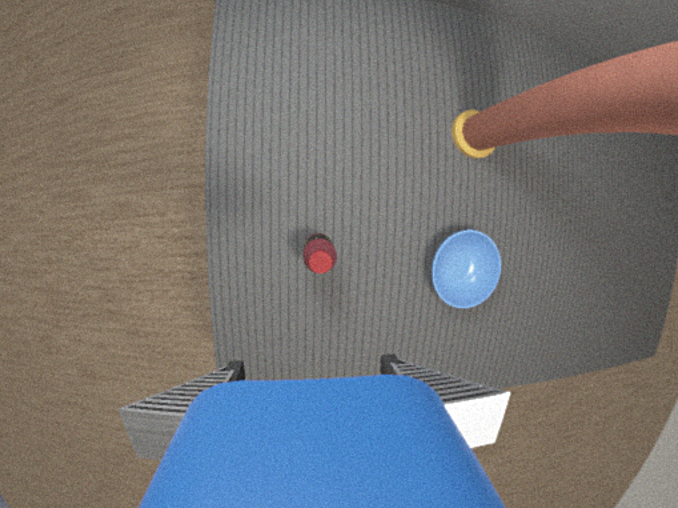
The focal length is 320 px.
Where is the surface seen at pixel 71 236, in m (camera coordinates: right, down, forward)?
(-1.505, -0.132, 1.382)

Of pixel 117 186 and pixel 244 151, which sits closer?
pixel 244 151

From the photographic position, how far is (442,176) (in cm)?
55.9

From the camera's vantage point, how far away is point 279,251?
558 mm

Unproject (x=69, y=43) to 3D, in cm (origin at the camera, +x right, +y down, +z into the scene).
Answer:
(-157.4, -135.3, 117.7)

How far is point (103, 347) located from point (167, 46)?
5.752ft

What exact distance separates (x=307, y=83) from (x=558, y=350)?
805mm

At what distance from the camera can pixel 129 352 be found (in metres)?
1.519

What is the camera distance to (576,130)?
0.260 metres

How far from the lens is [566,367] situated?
0.660 m

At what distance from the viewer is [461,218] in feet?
1.883

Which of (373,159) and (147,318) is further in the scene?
(147,318)

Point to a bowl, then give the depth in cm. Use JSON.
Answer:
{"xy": [466, 268], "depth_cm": 58.6}

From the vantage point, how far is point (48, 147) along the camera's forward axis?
127.8cm

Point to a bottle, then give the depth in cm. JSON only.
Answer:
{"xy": [319, 255], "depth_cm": 42.4}

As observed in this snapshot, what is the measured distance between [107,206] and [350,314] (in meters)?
1.516

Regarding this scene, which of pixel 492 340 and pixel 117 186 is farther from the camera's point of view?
pixel 117 186

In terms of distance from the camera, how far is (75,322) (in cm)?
146.0

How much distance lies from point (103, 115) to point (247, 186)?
1.477m
